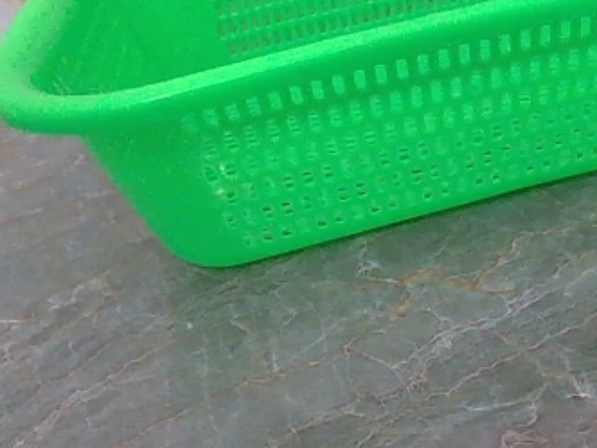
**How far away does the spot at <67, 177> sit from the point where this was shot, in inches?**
15.9 inches

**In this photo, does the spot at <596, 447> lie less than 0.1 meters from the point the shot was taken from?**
No

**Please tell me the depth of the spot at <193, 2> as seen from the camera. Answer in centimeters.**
43.4 centimeters

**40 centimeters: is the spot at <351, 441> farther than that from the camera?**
No

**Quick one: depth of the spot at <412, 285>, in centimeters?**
26.7 centimeters

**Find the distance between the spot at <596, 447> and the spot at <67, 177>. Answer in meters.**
0.312 meters

